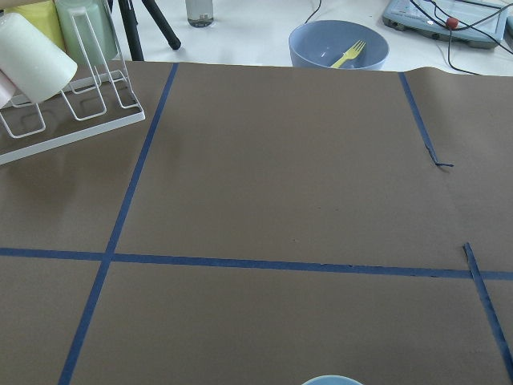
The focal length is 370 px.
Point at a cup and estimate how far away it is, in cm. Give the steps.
Location: (33, 62)
Opposite edges: (8, 78), (46, 37)
Size in pixels = sqrt((46 - 8)^2 + (78 - 37)^2) = 56 px
Physical size: about 6.5 cm
Distance from the camera = focal length * physical size / size in pixels = 370 * 6.5 / 56 = 42.9 cm
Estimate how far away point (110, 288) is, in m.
0.385
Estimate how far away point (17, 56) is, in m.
0.423
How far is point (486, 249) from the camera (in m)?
0.424
